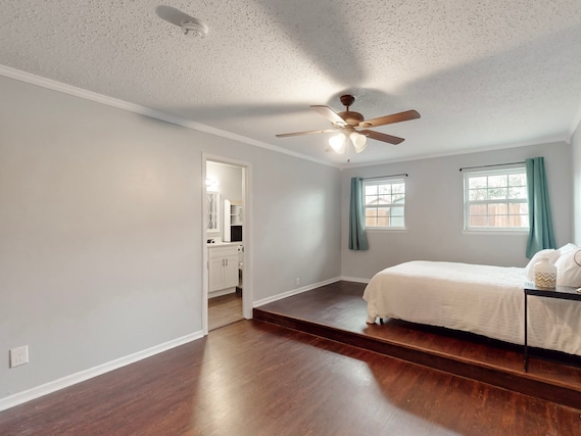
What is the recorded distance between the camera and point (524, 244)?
427cm

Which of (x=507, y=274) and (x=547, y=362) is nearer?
(x=547, y=362)

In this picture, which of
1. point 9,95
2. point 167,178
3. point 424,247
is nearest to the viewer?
point 9,95

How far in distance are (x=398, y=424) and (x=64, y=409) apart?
2302 mm

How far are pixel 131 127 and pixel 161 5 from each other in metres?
1.63

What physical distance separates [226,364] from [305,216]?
281 cm

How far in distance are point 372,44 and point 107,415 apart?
3.01m

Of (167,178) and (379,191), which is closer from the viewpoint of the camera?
(167,178)

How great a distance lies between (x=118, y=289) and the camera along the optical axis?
2.86 metres

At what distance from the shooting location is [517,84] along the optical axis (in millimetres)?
2425

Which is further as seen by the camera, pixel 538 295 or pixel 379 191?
pixel 379 191

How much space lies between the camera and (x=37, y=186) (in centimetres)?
242

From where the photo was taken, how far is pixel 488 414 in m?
2.05

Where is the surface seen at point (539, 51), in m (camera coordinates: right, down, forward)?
(1.62, -1.08, 1.95)

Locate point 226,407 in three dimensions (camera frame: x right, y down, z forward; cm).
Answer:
(-45, 134, 218)

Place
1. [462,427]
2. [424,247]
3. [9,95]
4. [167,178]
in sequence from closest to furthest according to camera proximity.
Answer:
[462,427] → [9,95] → [167,178] → [424,247]

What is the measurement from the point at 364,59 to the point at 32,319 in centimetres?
309

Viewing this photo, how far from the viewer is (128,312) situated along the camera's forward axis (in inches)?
115

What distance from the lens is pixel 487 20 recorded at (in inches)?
65.2

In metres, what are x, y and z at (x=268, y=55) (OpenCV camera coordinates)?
(-0.15, -1.09, 2.06)

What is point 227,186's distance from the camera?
19.8 ft

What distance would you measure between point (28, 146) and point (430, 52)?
2.97 meters

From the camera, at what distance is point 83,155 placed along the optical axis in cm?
265
